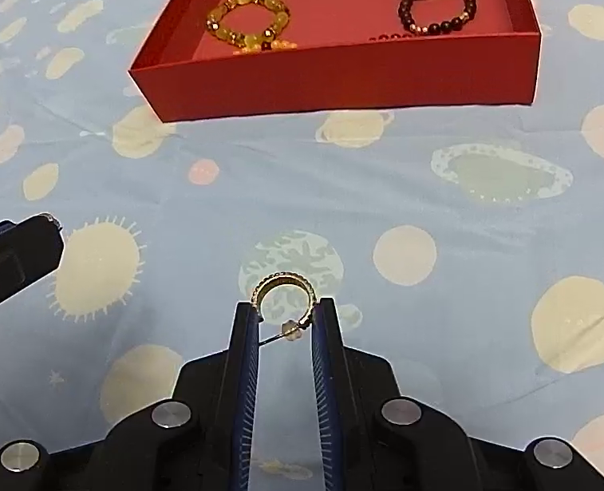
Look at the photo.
Q1. Does the spot at pixel (183, 38) sit beyond the 16 cm mark from the camera?
A1. yes

Q2. Depth of the spot at pixel (171, 34) from the viewer? Roughly is fine. Use a full sentence.
A2. The scene depth at the spot at pixel (171, 34) is 32 cm.

Q3. distance camera the spot at pixel (345, 316)
Roughly is fine. Use a full sentence.
A3. The range from the camera to the spot at pixel (345, 316) is 22 cm.

Q4. So how far is the spot at pixel (183, 38) from the spot at pixel (412, 484)? Roughly is fine. Reply in plain English.
A4. Straight-line distance, the spot at pixel (183, 38) to the spot at pixel (412, 484): 34 cm.

Q5. depth of the spot at pixel (2, 95)
Roughly is fine. Use a full sentence.
A5. The distance from the camera to the spot at pixel (2, 95) is 41 cm.

Q6. For the spot at pixel (506, 263) and the spot at pixel (26, 77), which is farther from the camera? Use a full sentence.
A6. In this photo, of the spot at pixel (506, 263) and the spot at pixel (26, 77), the more distant one is the spot at pixel (26, 77).

